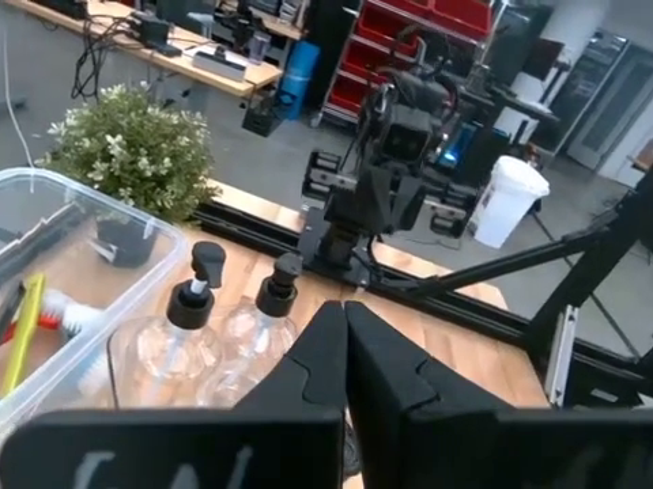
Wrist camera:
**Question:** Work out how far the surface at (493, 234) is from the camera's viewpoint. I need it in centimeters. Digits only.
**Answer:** 363

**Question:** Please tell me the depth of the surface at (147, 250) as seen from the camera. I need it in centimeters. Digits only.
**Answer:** 42

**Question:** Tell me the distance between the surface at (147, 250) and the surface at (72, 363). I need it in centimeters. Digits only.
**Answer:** 17

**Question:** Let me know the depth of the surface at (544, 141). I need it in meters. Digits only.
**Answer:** 5.12

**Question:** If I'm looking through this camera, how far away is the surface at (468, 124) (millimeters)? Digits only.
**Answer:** 4236

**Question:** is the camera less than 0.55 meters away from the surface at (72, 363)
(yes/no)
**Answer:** Yes.

